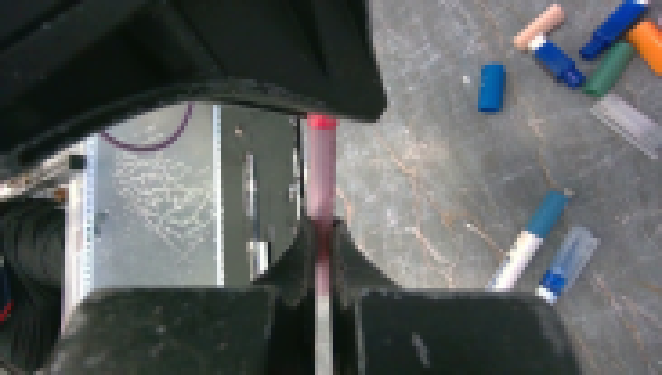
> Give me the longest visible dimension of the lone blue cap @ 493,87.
3.3 cm.
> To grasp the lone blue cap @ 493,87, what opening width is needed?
1.6 cm.
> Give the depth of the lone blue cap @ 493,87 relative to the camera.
23.1 cm.
